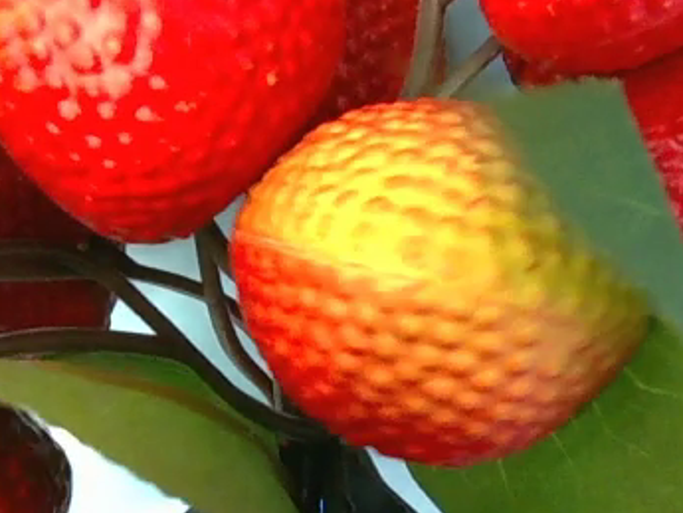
Along the viewing direction, how far away is the spot at pixel (129, 127)? Use mm.
70 mm
The spot at pixel (351, 159) is how far from the camera? Use mm.
72 mm
How much distance separates the camera from the spot at pixel (351, 228)? Use mm.
69 mm
Compute the depth of the spot at pixel (48, 96) in camera coordinates. Use mm.
68 mm
Which one is more in the foreground, the spot at pixel (672, 48) or the spot at pixel (191, 317)?
The spot at pixel (672, 48)
